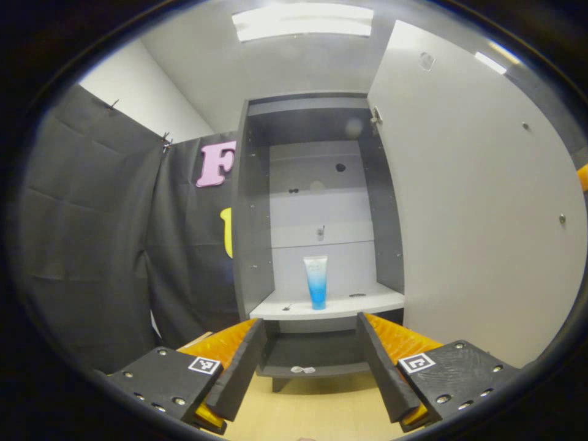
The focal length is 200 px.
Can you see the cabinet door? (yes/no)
Yes.
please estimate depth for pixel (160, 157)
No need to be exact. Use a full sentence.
Looking through the camera, pixel (160, 157) is about 109 centimeters away.
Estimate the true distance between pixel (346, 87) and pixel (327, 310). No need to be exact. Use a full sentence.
The actual distance between pixel (346, 87) and pixel (327, 310) is close to 247 centimeters.
